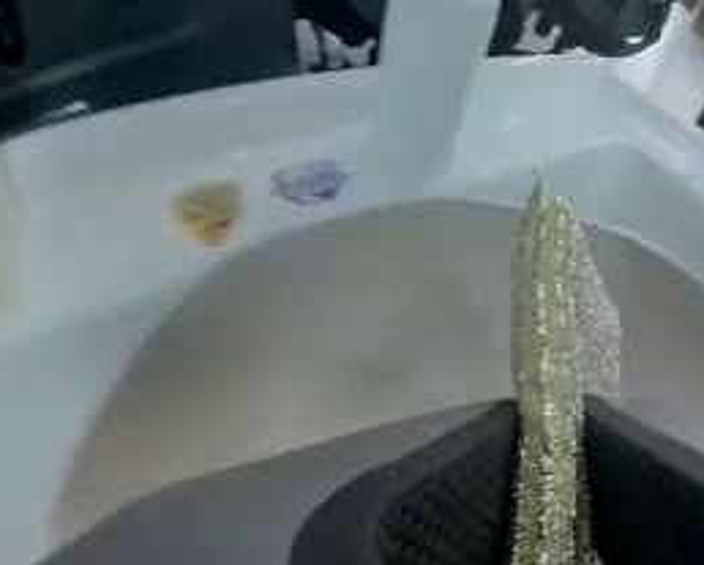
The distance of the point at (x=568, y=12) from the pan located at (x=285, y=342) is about 1.032 metres.
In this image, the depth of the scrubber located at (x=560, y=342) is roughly 0.099 metres.
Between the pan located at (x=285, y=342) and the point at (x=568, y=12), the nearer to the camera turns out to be the pan located at (x=285, y=342).
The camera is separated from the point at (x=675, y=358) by 0.186 metres.
